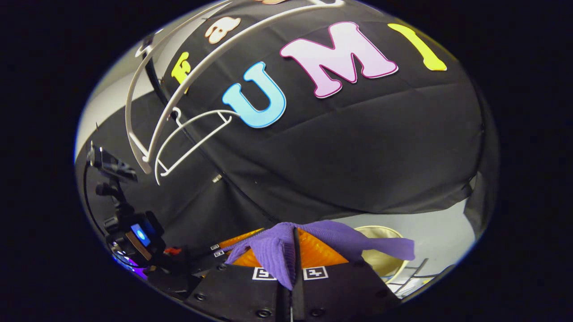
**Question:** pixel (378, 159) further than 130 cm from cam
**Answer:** no

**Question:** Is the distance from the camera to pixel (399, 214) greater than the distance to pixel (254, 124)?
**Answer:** yes

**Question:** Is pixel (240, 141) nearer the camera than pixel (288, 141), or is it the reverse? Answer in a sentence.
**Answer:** Between pixel (240, 141) and pixel (288, 141), the lens is nearest to pixel (288, 141).

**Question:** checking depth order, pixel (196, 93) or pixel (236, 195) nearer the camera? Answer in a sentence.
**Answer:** Of pixel (196, 93) and pixel (236, 195), the camera is closer to pixel (196, 93).

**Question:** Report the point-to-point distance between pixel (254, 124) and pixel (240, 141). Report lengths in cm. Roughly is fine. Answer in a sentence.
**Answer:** The 3D distance between pixel (254, 124) and pixel (240, 141) comes to 16 cm.

